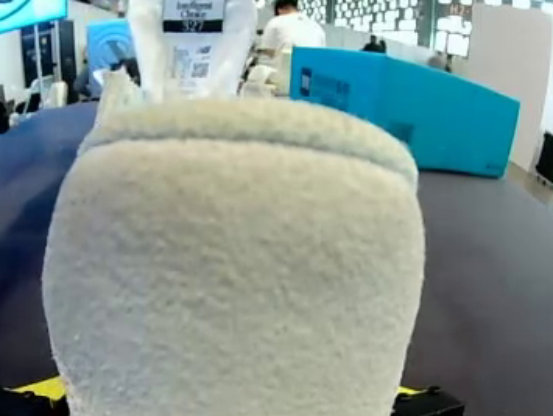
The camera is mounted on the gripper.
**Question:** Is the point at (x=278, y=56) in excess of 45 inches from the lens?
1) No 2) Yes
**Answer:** 2) Yes

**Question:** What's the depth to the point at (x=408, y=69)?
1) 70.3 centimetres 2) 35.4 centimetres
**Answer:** 2) 35.4 centimetres

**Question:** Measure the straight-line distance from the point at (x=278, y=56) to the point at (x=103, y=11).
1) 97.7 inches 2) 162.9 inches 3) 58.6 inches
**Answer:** 2) 162.9 inches

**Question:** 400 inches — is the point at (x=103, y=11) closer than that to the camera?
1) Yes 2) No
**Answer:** 1) Yes

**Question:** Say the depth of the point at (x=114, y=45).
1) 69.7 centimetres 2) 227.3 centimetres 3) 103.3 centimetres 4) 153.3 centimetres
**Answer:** 2) 227.3 centimetres

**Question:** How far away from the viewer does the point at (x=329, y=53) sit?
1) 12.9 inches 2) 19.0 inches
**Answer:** 2) 19.0 inches

